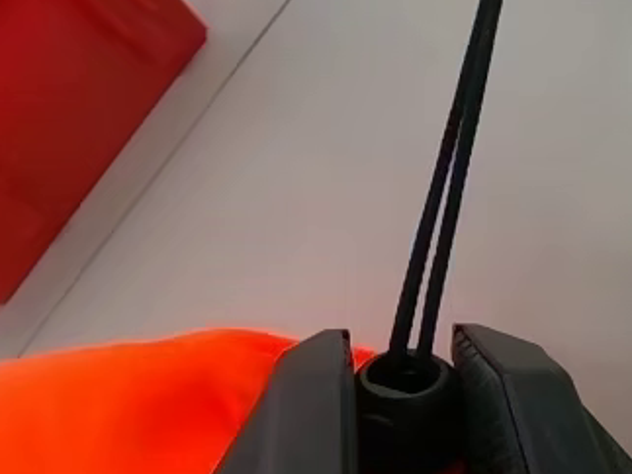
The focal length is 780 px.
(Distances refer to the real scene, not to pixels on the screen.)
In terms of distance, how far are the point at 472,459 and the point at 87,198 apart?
10.63 inches

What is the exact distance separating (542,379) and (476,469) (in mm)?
13

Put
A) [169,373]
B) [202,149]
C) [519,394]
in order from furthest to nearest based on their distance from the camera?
[202,149] → [169,373] → [519,394]

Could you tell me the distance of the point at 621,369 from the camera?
0.367 ft

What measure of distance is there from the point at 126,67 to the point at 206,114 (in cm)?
5.6

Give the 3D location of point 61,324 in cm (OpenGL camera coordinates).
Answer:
(-8.8, -3.1, -26.8)

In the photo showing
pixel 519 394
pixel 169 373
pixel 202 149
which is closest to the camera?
pixel 519 394

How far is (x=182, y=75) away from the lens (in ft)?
1.099

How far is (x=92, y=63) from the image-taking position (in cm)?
31.8

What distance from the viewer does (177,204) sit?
10.44 inches

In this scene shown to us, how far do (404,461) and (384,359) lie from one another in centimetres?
1.2

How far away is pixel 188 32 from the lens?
33.6 cm

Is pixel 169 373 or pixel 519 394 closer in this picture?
pixel 519 394

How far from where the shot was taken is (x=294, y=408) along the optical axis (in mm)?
74

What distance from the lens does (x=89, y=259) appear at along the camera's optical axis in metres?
0.286

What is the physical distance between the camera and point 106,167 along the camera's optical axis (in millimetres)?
330

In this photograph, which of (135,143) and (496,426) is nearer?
(496,426)

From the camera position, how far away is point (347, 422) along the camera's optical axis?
72 millimetres

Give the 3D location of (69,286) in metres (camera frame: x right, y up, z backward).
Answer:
(-0.089, -0.018, -0.282)

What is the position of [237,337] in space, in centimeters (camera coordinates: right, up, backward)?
(-1.2, -1.6, -12.1)

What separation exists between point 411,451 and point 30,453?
68 millimetres

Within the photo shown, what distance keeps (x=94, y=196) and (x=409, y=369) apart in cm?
25.4

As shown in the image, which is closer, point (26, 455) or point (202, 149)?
point (26, 455)
